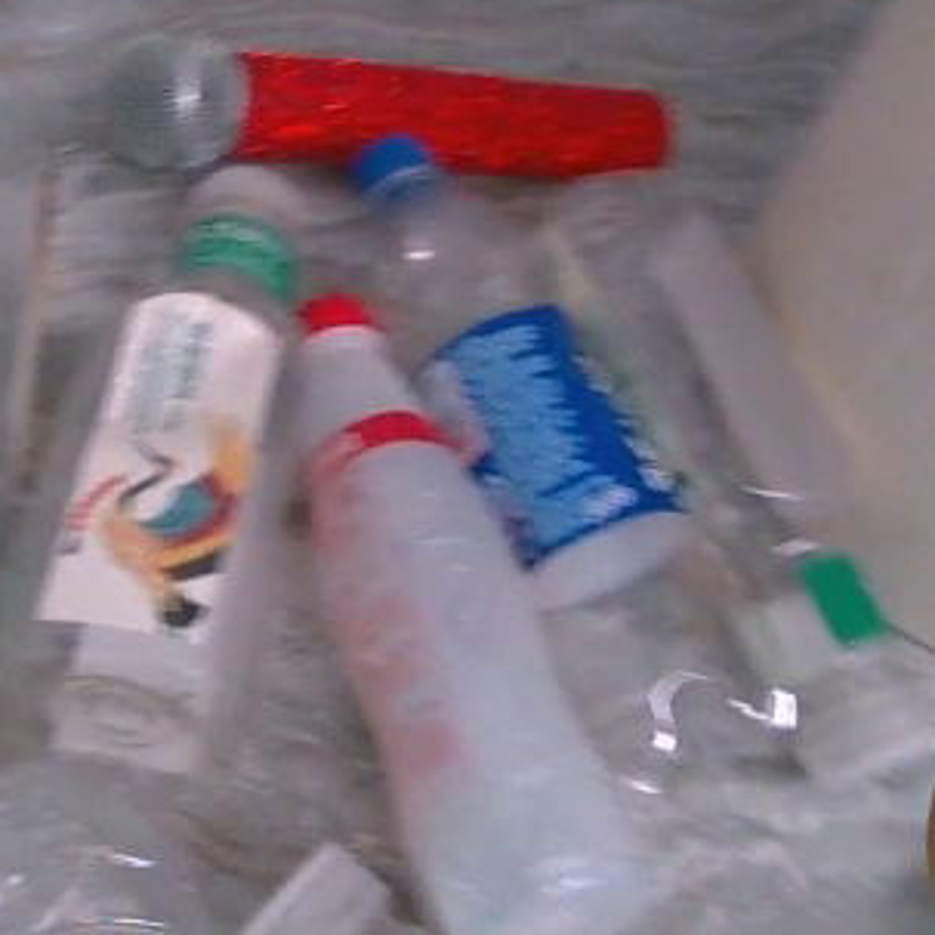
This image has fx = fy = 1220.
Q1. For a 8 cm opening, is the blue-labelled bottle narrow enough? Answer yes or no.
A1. Yes

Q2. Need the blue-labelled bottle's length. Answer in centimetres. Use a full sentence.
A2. Measured end to end, the blue-labelled bottle is approximately 17.8 cm.

